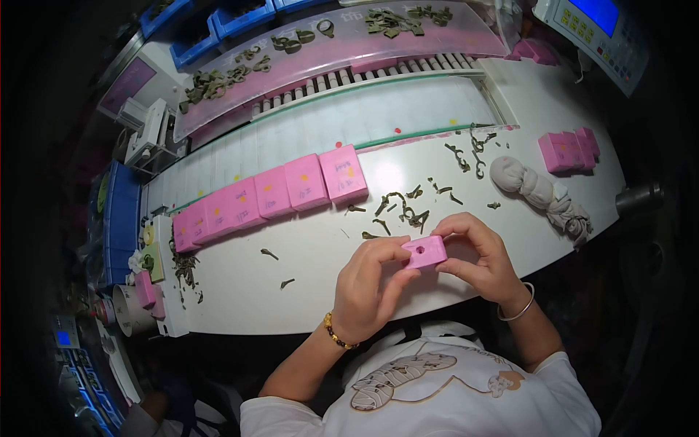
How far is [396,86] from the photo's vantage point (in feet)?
1.12

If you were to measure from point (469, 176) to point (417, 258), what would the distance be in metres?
0.17

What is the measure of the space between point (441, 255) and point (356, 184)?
14.4cm

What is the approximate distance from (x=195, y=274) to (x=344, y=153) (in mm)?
364

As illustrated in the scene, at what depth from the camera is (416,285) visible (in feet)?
0.98

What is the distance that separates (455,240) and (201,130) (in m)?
0.54

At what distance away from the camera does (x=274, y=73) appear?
0.27 m

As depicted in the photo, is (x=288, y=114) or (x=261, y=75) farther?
(x=288, y=114)

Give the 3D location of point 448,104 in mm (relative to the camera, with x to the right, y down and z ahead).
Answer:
(165, -197, 321)

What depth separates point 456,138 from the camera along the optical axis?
0.32 metres

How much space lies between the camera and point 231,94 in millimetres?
278

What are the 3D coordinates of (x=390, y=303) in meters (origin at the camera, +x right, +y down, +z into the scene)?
(0.042, 0.093, 0.229)

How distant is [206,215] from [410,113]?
383 mm

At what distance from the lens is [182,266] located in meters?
0.35

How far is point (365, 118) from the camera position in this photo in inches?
13.20

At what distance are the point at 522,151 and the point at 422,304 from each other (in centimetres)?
31.8

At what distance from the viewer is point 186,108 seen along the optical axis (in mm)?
282

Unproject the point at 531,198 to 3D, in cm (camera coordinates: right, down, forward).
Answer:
(28.1, -3.1, 26.6)

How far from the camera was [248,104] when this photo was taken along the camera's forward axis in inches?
14.96
